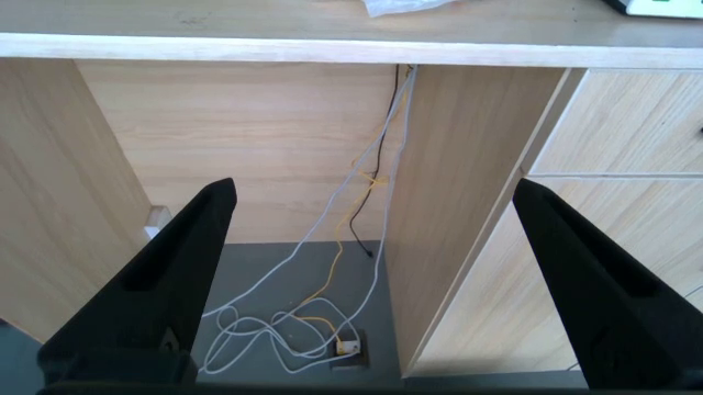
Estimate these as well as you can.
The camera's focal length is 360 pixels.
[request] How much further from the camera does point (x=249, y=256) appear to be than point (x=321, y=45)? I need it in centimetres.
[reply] Roughly 100.9 cm.
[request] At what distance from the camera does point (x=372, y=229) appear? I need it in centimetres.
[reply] Roughly 128.2 cm.
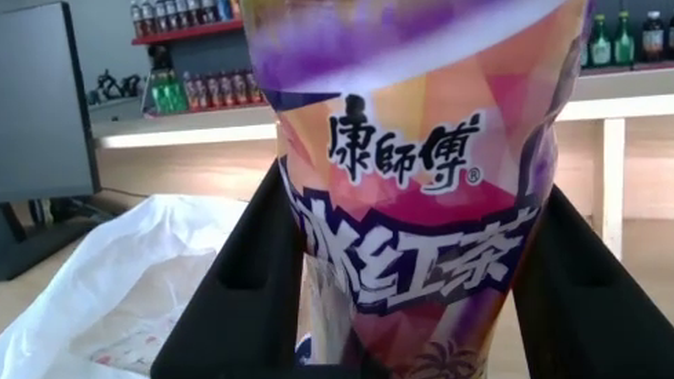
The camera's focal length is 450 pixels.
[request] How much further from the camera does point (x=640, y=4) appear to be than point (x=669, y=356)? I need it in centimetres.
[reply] Roughly 163.5 cm.
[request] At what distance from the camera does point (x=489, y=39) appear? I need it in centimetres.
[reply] Roughly 5.9 cm.
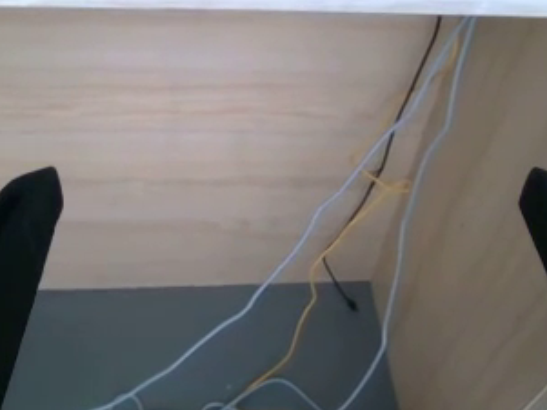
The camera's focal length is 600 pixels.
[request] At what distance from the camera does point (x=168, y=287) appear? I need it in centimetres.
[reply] Roughly 129.5 cm.
